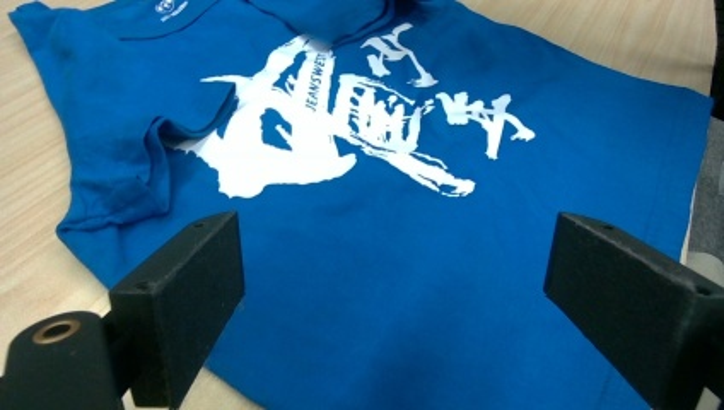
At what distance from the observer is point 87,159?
0.181 meters

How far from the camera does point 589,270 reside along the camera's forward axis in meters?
0.084

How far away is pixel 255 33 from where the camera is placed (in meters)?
0.272

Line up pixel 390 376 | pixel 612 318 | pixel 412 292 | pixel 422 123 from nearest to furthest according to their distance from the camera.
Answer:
pixel 612 318 → pixel 390 376 → pixel 412 292 → pixel 422 123

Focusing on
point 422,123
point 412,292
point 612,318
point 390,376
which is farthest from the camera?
point 422,123

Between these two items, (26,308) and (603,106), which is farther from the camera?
(603,106)

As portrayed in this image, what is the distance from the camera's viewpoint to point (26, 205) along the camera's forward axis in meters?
0.182

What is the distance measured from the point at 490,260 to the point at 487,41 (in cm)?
18.9

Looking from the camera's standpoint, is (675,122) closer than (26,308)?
No

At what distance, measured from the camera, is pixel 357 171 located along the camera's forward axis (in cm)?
20.6

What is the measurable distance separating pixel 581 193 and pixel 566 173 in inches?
0.60

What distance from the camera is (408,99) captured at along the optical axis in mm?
244

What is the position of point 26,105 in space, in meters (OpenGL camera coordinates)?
(-0.199, 0.060, -0.218)

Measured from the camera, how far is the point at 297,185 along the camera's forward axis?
19.8cm

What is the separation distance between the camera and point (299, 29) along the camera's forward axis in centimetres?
27.8

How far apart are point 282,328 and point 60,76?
0.213 m

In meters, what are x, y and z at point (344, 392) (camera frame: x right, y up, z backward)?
(-0.007, -0.074, -0.146)

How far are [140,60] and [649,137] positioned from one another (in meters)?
0.339

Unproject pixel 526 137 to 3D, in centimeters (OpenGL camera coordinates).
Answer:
(10.3, 4.3, -23.2)

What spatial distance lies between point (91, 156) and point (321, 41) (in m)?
0.168

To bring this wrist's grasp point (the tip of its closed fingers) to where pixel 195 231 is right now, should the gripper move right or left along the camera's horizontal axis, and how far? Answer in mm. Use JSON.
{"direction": "left", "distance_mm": 47}

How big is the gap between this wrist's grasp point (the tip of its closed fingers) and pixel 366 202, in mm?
83

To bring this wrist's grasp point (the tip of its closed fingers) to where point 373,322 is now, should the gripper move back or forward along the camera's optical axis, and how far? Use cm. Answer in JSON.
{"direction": "forward", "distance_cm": 4.9}

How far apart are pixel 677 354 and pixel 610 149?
0.206m

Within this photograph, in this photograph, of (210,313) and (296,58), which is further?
(296,58)

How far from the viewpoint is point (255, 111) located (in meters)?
0.224

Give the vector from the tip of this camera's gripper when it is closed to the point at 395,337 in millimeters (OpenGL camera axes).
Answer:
(5, -49, -46)
